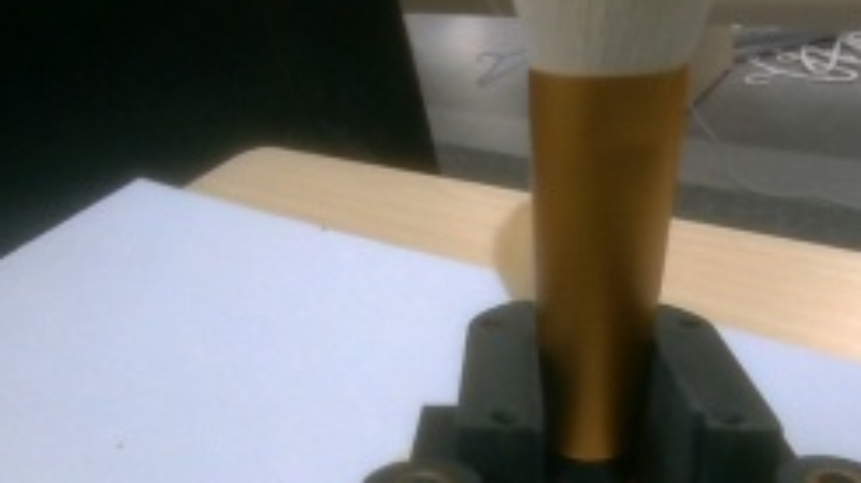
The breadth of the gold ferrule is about 15 mm.
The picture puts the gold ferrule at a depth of 78 mm.
